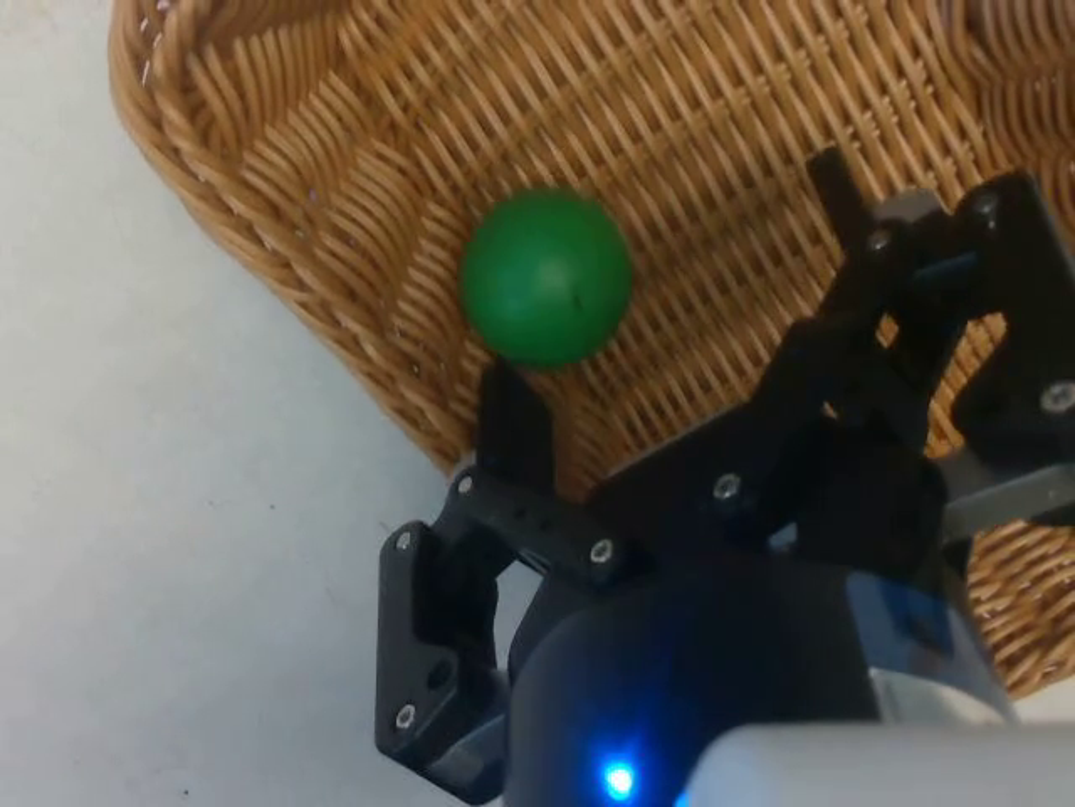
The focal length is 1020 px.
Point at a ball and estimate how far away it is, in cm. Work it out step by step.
Pixel: (548, 276)
Edge pixels: (545, 189), (545, 369)
Size in pixels = 369 − 189 = 180 px
Physical size ≈ 4.6 cm
Depth = focal length × physical size / size in pixels = 1020 × 4.6 / 180 = 26.1 cm
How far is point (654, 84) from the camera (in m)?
0.262
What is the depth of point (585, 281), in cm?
25.4
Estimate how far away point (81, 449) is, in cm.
33.4
